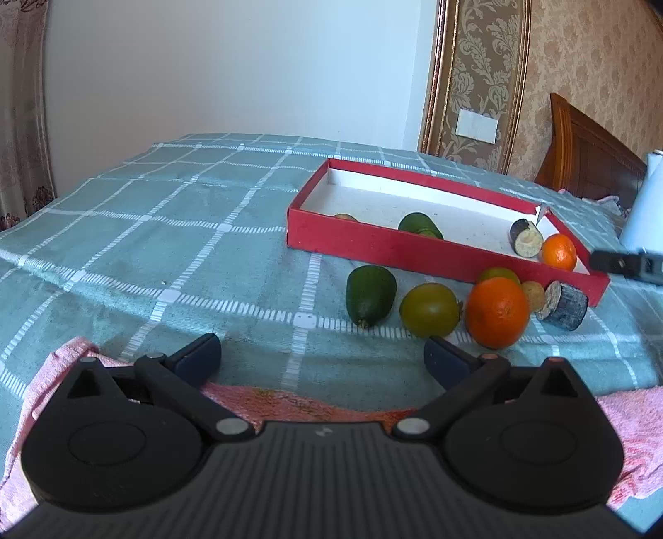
Prompt: Do you think the green fruit @ 371,285 is narrow enough for the gripper fingers if they open to 1 cm? (Y/N)
Response: N

Prompt: With the green fruit @ 371,285 as the goal, is the required motion of the orange @ 496,307 to the left or to the right in the image?
Response: left

